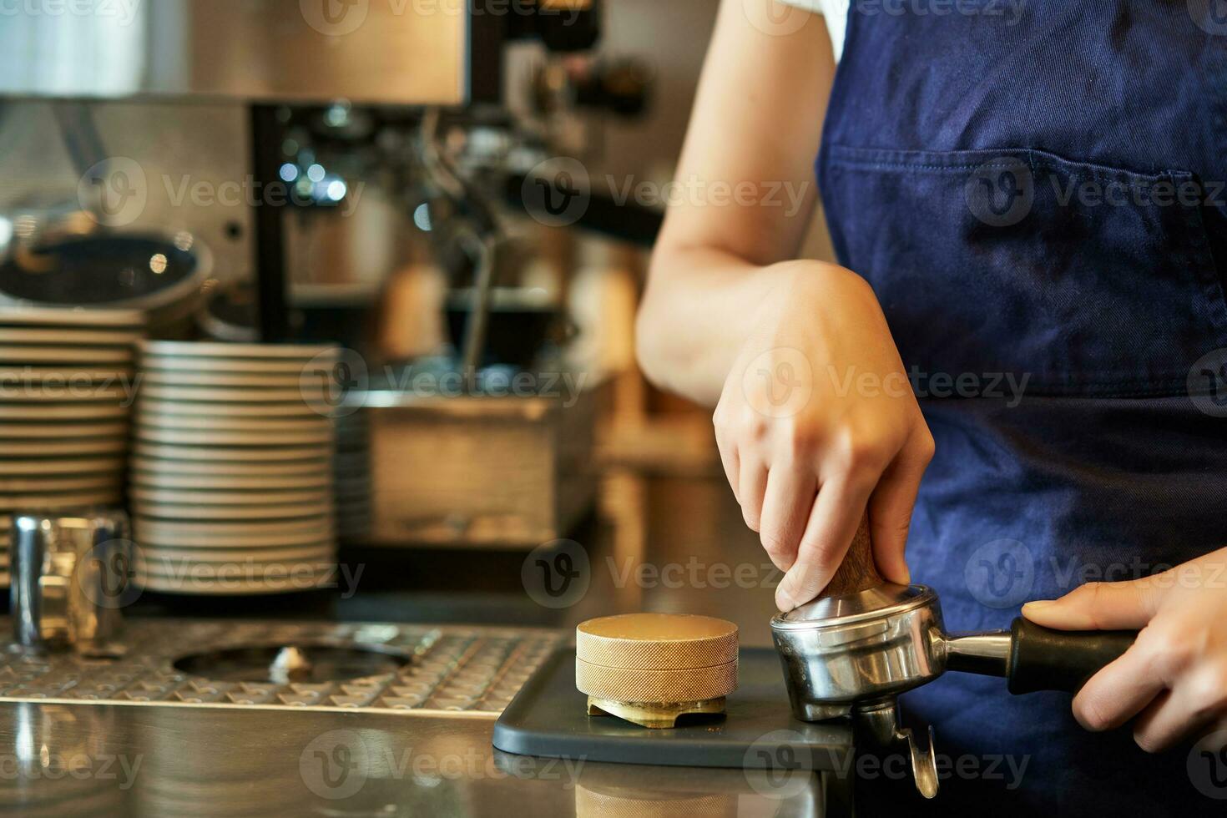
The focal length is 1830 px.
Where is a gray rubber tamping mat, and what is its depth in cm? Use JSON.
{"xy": [683, 744], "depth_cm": 67.5}
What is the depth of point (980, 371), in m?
0.827
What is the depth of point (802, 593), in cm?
68.9
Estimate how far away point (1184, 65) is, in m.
0.782
